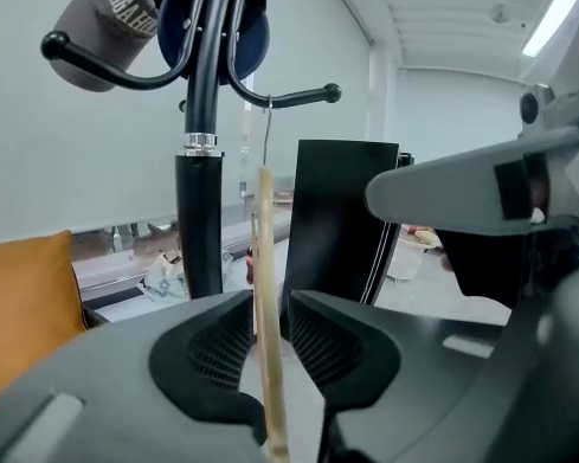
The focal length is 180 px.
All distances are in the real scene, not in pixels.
Prompt: Judging from the image, how far is the spot at <240, 120> from the spot at <425, 148>?
Response: Roughly 112.6in in a straight line.

Prompt: From where this photo was taken, how far away is the coat stand at pixel <199, 199>?
Response: Estimated at 6.3in.

Prompt: If you measured from the camera, would the spot at <320, 57> or the spot at <214, 249> be closer?
Response: The spot at <214, 249>, by the look of it.

